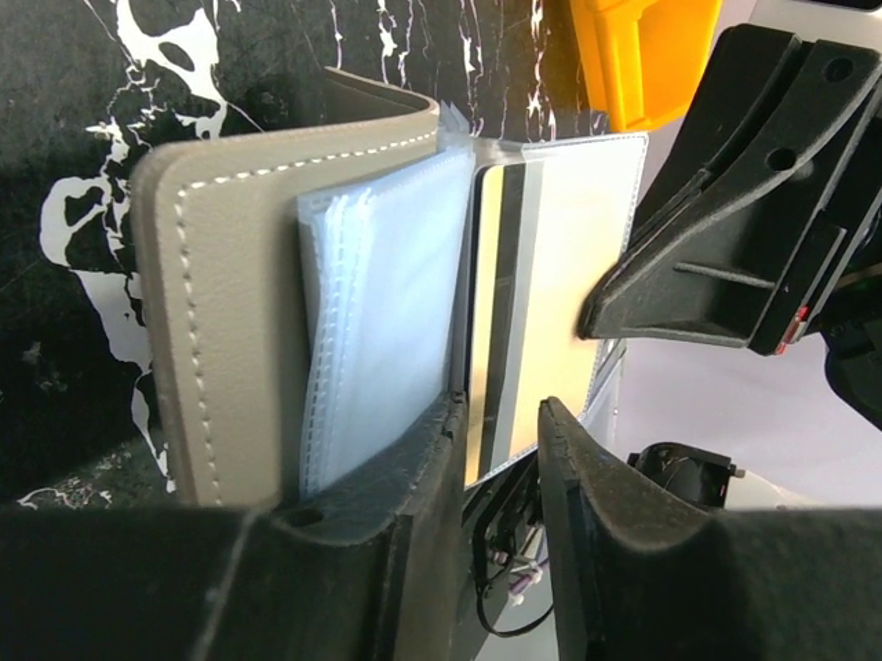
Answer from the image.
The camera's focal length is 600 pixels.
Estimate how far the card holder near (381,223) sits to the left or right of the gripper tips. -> About 0.017 metres left, I think.
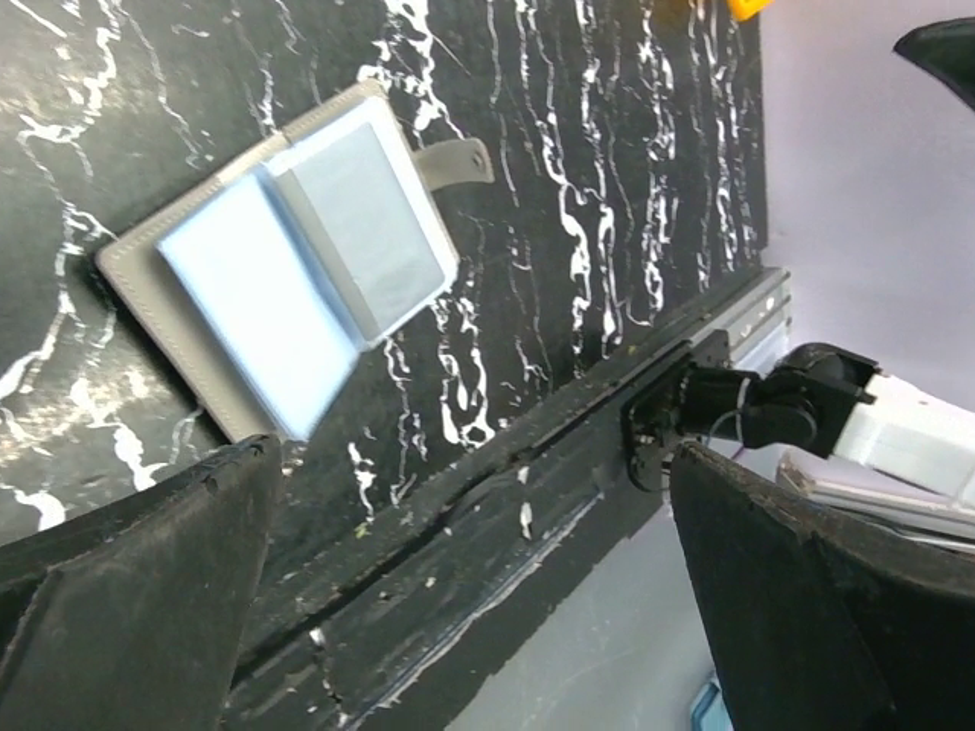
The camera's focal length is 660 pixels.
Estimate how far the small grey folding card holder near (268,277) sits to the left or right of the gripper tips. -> About 0.083 metres left, I think.
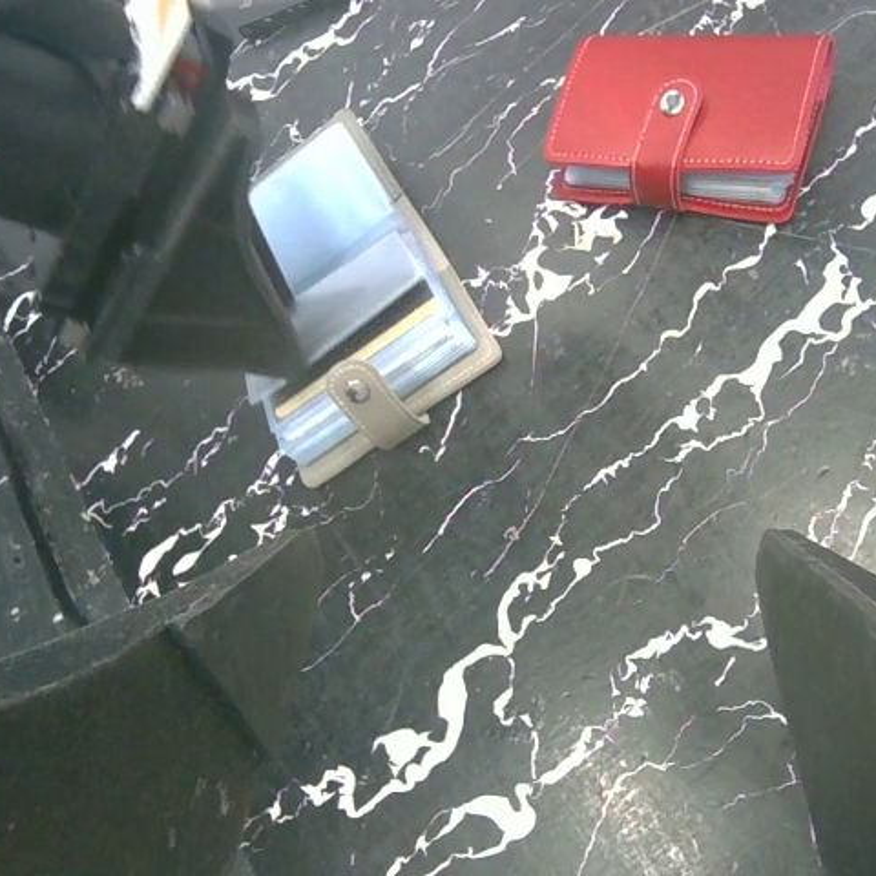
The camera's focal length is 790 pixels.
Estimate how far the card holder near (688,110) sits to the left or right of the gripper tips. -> About 0.065 metres right, I think.
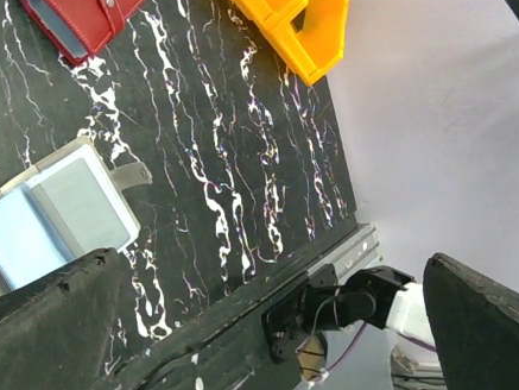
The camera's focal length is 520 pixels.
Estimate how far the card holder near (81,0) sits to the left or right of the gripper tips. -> About 0.168 metres left, I think.
